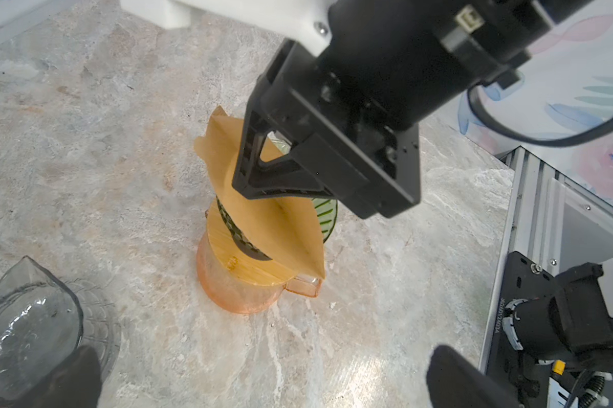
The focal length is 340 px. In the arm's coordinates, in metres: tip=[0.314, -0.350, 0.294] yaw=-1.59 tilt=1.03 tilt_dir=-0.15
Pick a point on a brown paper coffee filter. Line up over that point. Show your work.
Brown paper coffee filter: pixel (277, 223)
Spot straight below the gripper: (199, 386)
Offset right in the image ≈ 0.033 m
Offset up in the image ≈ 0.087 m
Image right, in the arm's axes = (cos(yaw), sin(yaw)) = (cos(-1.59), sin(-1.59)) = (-0.019, -1.000)
Image up, in the arm's axes = (-sin(yaw), cos(yaw)) = (1.000, -0.019)
Move = offset right × image right + offset up × image up = 0.033 × (-0.019, -1.000) + 0.087 × (1.000, -0.019) = (0.086, -0.035) m
Target = tip + move = (0.314, -0.350) + (0.086, -0.035) = (0.400, -0.385) m
Length of the move = √(0.086² + (-0.035)²) = 0.093 m
Lined up before the move (within 0.02 m)? 0.093 ≥ 0.02, so no
